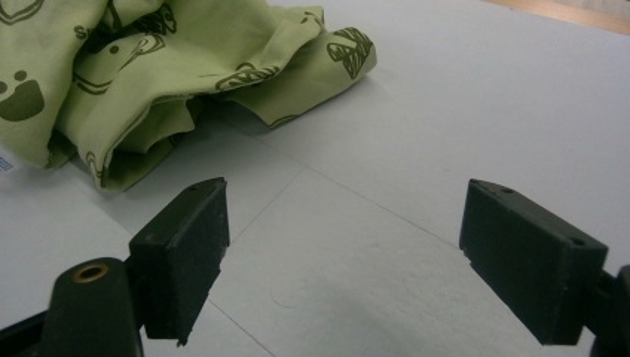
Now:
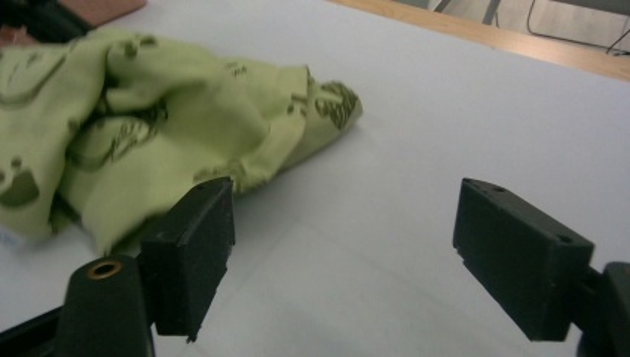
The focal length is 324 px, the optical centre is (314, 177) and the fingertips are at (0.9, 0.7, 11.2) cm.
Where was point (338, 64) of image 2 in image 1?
[348, 21]
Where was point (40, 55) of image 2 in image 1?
out of view
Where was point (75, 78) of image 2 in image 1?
out of view
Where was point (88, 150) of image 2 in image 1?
[95, 76]
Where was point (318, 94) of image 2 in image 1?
[331, 40]
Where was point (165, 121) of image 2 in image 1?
[174, 33]
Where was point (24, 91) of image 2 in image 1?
[29, 3]
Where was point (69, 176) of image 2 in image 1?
[72, 100]
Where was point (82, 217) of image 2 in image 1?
[79, 144]
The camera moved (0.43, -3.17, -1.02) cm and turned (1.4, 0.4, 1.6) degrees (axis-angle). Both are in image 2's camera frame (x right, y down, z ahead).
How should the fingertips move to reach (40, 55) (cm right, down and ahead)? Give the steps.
In image 1: out of view, so can't triangulate
Depth by eye: about 20.1 cm
Right of the camera: about -17.1 cm
Down from the camera: about -7.7 cm
Offset = (right, down, depth) - fingertips = (-17.1, -7.7, 20.1) - (0.9, 0.7, 11.2) = (-18.0, -8.4, 8.9) cm
Would closing now pinch that exact spot? no
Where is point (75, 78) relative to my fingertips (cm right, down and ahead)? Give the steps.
In image 1: out of view, so can't triangulate
Depth by eye: about 19.1 cm
Right of the camera: about -14.3 cm
Down from the camera: about -6.0 cm
Offset = (right, down, depth) - fingertips = (-14.3, -6.0, 19.1) - (0.9, 0.7, 11.2) = (-15.2, -6.7, 7.9) cm
Would closing now pinch that exact spot? no
